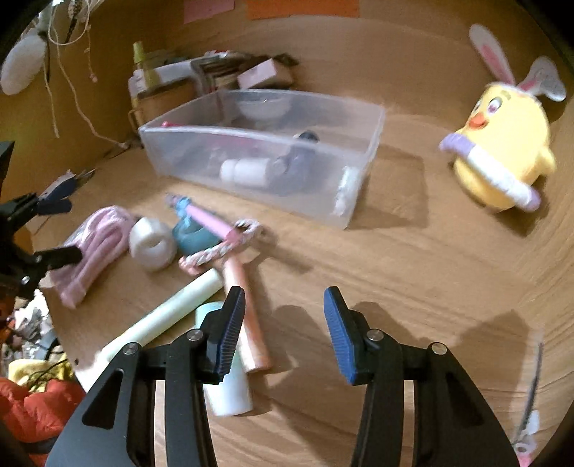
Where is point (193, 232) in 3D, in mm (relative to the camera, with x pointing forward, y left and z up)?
(164, 70, 5)

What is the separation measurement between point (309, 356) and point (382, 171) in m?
0.232

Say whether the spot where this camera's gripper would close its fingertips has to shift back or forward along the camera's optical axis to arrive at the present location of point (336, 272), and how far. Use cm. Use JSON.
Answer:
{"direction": "forward", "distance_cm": 3.1}

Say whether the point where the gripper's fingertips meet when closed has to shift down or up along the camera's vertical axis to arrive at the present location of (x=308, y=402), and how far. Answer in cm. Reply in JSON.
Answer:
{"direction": "down", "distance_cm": 5.7}

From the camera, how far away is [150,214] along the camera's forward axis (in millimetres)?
213

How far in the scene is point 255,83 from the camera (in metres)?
0.299

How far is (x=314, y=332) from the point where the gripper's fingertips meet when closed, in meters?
0.030

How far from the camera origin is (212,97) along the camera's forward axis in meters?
0.284

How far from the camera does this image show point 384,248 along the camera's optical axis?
173mm

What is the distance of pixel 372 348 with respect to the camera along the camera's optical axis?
0.227 ft

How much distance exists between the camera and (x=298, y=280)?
6.19 inches

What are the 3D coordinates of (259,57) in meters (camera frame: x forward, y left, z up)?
(0.280, 0.039, 0.306)

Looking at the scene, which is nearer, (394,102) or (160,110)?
(160,110)

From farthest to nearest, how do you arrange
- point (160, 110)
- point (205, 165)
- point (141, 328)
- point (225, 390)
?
point (160, 110) → point (205, 165) → point (141, 328) → point (225, 390)

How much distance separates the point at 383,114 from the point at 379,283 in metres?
0.183

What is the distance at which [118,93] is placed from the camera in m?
0.319

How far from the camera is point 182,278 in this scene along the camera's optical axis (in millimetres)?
160

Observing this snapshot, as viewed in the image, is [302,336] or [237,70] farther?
[237,70]

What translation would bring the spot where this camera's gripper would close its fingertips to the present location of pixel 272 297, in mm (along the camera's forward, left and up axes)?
(19, 8, -4)

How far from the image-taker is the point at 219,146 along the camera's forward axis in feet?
0.590

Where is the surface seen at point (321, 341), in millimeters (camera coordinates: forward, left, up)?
(127, -24, -64)

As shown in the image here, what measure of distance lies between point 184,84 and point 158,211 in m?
0.205

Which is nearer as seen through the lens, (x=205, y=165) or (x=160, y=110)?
(x=205, y=165)

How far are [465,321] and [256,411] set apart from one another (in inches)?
6.40

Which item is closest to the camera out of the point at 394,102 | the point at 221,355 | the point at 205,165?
the point at 221,355

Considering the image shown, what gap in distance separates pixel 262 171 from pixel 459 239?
206mm

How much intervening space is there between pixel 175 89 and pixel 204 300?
297 millimetres
